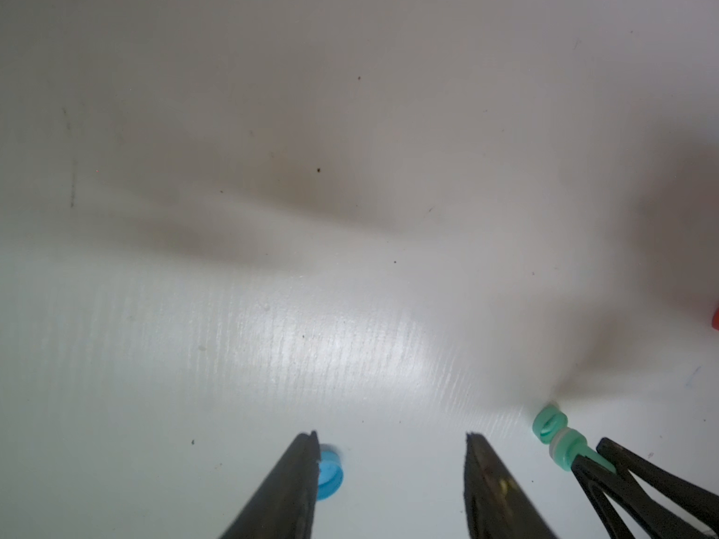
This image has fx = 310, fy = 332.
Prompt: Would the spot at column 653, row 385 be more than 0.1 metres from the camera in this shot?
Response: Yes

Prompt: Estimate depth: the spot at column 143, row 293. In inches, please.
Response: 5.4 inches or so.

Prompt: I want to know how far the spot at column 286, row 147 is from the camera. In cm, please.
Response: That's 13.3 centimetres.

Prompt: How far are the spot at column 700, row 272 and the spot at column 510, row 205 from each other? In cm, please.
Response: About 20.4 centimetres.

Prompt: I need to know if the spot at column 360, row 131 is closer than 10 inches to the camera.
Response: Yes

